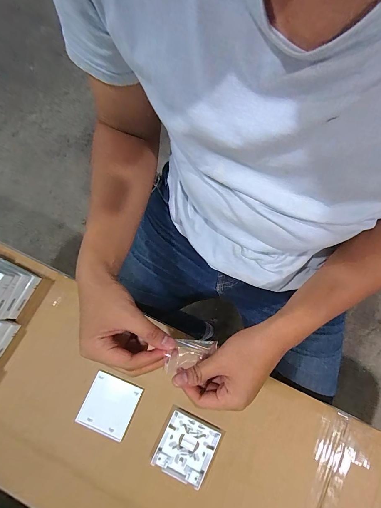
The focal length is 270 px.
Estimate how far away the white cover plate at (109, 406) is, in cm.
45.3
